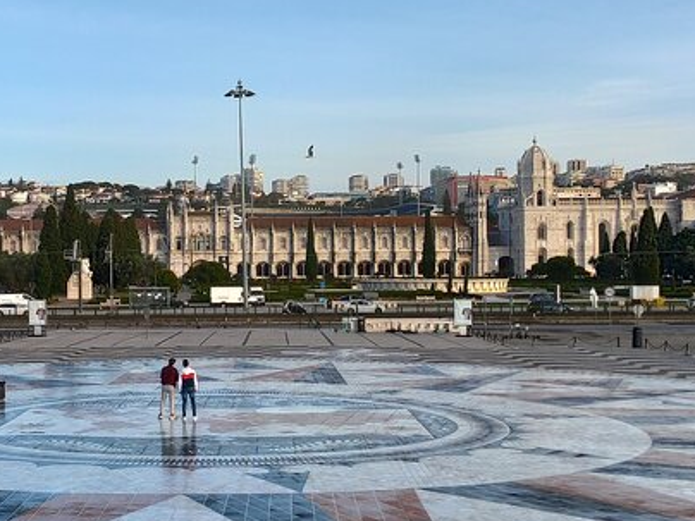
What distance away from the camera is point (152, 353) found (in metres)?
38.5

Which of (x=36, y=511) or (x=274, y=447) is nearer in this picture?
(x=36, y=511)

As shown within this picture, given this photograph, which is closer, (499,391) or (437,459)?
(437,459)

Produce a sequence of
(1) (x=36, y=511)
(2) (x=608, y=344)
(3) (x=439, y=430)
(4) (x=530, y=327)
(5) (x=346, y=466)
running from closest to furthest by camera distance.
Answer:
(1) (x=36, y=511)
(5) (x=346, y=466)
(3) (x=439, y=430)
(2) (x=608, y=344)
(4) (x=530, y=327)

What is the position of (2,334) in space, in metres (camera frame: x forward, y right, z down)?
(47.16, -14.86, 3.20)

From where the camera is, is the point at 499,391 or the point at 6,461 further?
the point at 499,391

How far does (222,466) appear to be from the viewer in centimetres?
1697

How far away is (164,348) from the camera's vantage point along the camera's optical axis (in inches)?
1611

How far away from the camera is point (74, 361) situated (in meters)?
35.5

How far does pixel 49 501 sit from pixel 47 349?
86.5 ft

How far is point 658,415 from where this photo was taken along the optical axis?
23.3 metres

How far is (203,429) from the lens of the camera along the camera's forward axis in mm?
20738

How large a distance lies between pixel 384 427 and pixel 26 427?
22.3 feet

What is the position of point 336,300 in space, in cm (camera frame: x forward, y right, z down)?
(7862, -80, 279)

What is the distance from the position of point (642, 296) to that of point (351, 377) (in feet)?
159

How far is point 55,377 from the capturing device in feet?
99.3

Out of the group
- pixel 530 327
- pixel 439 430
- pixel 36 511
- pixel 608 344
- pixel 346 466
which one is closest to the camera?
pixel 36 511

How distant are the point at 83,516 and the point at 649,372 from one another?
22.3 meters

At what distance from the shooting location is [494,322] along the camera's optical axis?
57787 mm

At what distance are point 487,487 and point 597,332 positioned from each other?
36.9m

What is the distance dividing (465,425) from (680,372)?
13051mm

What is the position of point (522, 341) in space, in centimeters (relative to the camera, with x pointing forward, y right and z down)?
(4540, 697, 325)

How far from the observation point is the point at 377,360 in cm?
3595
